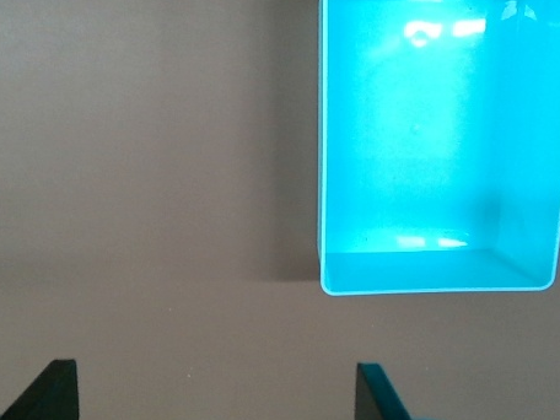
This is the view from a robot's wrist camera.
Q: What depth does the camera see the bin at <539, 125> at in inches? Just the number.
A: 20.0
Q: Find the real distance, not the image one, between point <230, 371> and the bin at <539, 125>. (Unit: inches) Just the number.
A: 18.3
Q: What depth does the camera see point <184, 209> at in inches? Just the number.
A: 22.2
